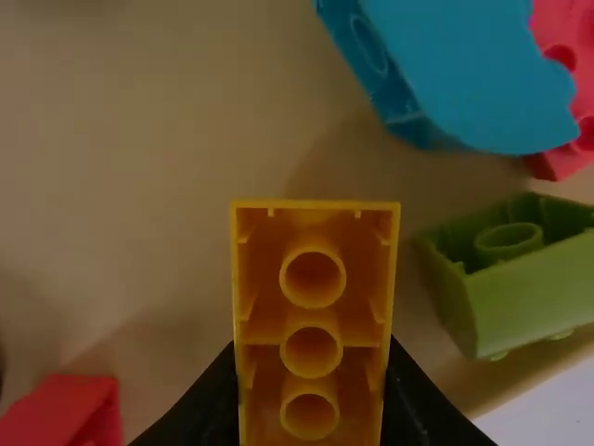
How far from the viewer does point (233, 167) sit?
93 mm

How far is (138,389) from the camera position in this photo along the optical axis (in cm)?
10.7

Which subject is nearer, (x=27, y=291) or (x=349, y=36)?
(x=349, y=36)

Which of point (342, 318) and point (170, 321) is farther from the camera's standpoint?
point (170, 321)

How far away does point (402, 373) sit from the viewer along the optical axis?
0.072 metres

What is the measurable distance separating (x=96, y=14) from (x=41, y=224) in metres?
0.056

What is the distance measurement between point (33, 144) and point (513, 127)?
4.33 inches

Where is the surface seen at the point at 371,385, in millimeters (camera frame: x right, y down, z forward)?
(14, 34, 77)

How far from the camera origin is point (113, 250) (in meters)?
0.098

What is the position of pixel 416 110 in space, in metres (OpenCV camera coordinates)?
(0.020, -0.021, 0.065)

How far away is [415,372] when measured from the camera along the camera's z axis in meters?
0.072

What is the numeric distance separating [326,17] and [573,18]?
5.0cm

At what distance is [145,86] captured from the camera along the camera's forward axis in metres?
0.089

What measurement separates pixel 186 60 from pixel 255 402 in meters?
0.082

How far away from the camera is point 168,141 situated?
0.092 meters

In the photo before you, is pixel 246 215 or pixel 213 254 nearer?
pixel 246 215

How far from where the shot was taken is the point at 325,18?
8.0cm
